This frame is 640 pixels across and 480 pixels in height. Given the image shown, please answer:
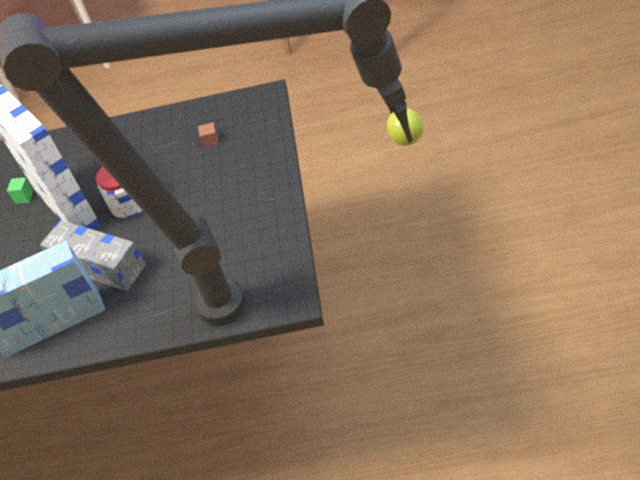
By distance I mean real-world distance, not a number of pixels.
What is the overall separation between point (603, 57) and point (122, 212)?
185.9cm

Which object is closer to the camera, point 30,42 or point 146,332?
point 30,42

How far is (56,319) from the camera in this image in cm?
156.9

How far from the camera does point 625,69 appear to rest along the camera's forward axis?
276.9cm

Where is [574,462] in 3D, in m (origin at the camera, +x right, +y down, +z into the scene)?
(0.603, 0.527, 1.937)

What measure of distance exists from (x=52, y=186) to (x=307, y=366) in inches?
35.55

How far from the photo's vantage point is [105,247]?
1616 millimetres

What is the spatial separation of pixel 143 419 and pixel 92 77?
1.601 meters

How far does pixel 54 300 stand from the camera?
5.035 feet

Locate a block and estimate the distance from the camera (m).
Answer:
(20, 190), 1.822 m

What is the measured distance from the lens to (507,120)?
2708mm

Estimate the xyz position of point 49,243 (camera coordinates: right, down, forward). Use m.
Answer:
(-0.545, 0.007, 1.649)

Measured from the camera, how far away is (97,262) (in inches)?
62.74

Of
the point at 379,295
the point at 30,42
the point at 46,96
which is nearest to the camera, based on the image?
the point at 30,42

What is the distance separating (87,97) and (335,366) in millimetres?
1265

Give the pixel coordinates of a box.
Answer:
[99, 254]

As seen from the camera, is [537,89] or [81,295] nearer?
[81,295]

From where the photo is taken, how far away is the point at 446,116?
2770mm

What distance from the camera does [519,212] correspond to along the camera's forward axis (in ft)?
8.039
